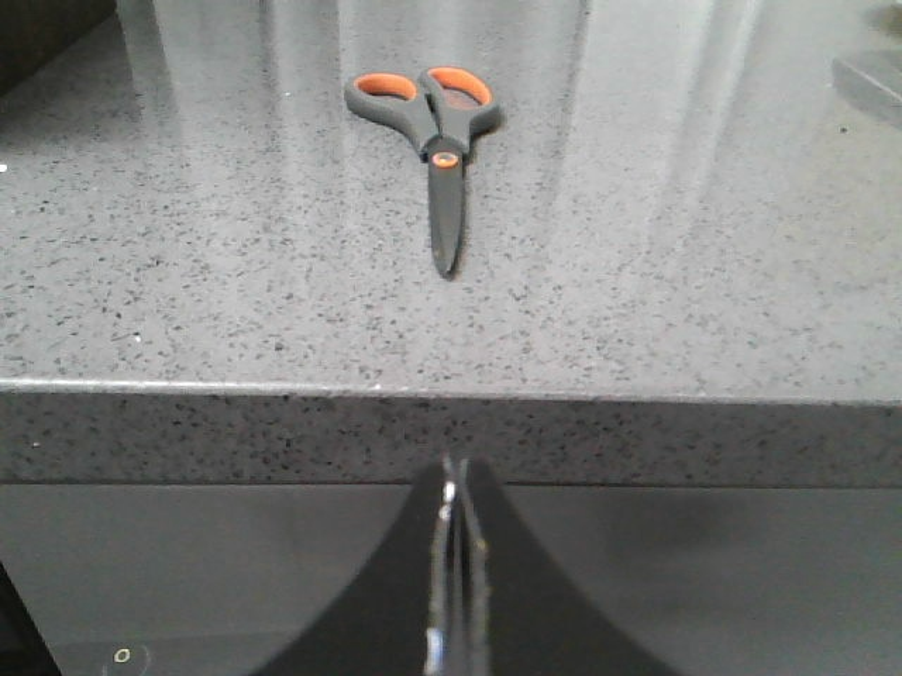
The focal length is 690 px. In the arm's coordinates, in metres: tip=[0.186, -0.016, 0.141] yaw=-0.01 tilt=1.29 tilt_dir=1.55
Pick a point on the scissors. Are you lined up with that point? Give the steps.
Scissors: pixel (443, 111)
Spot straight below the gripper: (454, 635)
Error right in the image ≈ -0.002 m
Error up in the image ≈ 0.259 m
Image right, in the arm's axes = (cos(yaw), sin(yaw)) = (cos(-0.01), sin(-0.01)) = (1.000, -0.010)
Image up, in the arm's axes = (-sin(yaw), cos(yaw)) = (0.010, 1.000)
Move = error right × image right + error up × image up = -0.002 × (1.000, -0.010) + 0.259 × (0.010, 1.000) = (0.001, 0.259) m
Goal = tip + move = (0.186, -0.016) + (0.001, 0.259) = (0.187, 0.243) m
Length of the move = √(0.001² + 0.259²) = 0.259 m
Lined up (within 0.02 m)? 0.259 ≥ 0.02, so no
